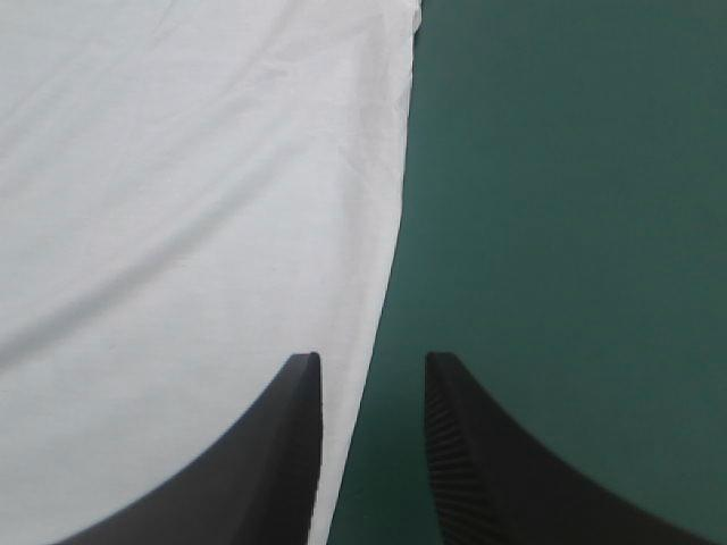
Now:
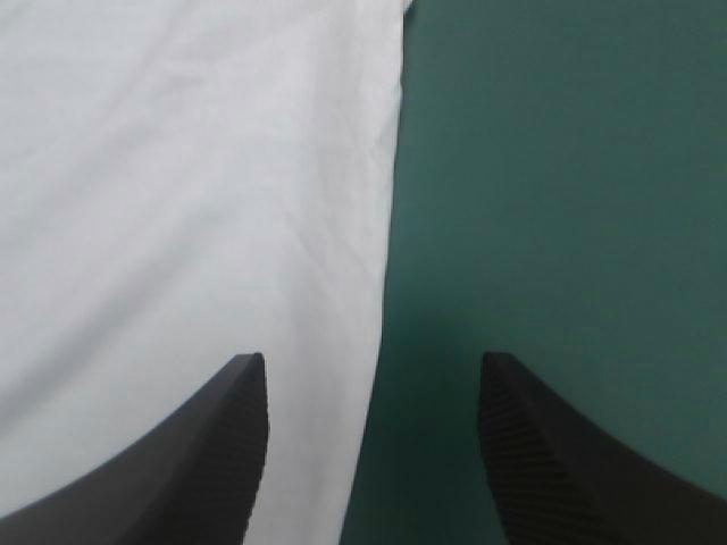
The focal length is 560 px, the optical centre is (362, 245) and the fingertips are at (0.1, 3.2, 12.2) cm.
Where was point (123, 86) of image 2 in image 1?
[236, 76]
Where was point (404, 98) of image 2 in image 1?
[414, 79]
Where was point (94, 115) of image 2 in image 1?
[216, 93]
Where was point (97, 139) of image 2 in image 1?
[217, 106]
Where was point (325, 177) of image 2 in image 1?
[364, 123]
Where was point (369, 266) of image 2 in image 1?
[394, 172]
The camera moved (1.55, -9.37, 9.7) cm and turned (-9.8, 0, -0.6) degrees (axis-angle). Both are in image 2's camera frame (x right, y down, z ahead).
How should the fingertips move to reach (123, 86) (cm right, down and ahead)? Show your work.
Match in image 1: (236, 76)
Lens distortion: small
With the camera's turn undone = (236, 76) rotated by (9.8, 0, 0.6) degrees = (230, -37)
Shift in y = -37 − 86 = -123 px
Pixels from centre = -37 − 245 = -282 px
Depth = (focal length × move down − pixels from centre × move ahead) / shift = (560 × (-9.37) − (-282) × 9.7) / (-123) = (-5247.2 − (-2735.4)) / (-123) = -2511.8 / (-123) = 20.4 cm
Right of the camera = (x − centre x) × depth / focal length = (123 − 362) × 20.4 / 560 = -8.7 cm
Down from the camera = (y − centre y) × depth / focal length = (86 − 245) × 20.4 / 560 = -5.8 cm
Offset = (right, down, depth) − fingertips = (-8.7, -5.8, 20.4) − (0.1, 3.2, 12.2) = (-8.8, -9.0, 8.2) cm
If I closed now, would that point be between the fingertips? no
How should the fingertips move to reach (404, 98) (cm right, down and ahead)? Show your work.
Match in image 1: (414, 79)
Lens distortion: small
With the camera's turn undone = (414, 79) rotated by (9.8, 0, 0.6) degrees = (420, -31)
Shift in y = -31 − 98 = -129 px
Pixels from centre = -31 − 245 = -276 px
Depth = (focal length × move down − pixels from centre × move ahead) / shift = (560 × (-9.37) − (-276) × 9.7) / (-129) = (-5247.2 − (-2677.2)) / (-129) = -2570 / (-129) = 19.9 cm
Right of the camera = (x − centre x) × depth / focal length = (404 − 362) × 19.9 / 560 = 1.5 cm
Down from the camera = (y − centre y) × depth / focal length = (98 − 245) × 19.9 / 560 = -5.2 cm
Offset = (right, down, depth) − fingertips = (1.5, -5.2, 19.9) − (0.1, 3.2, 12.2) = (1.4, -8.4, 7.7) cm
If I closed now, would that point be between the fingertips? no
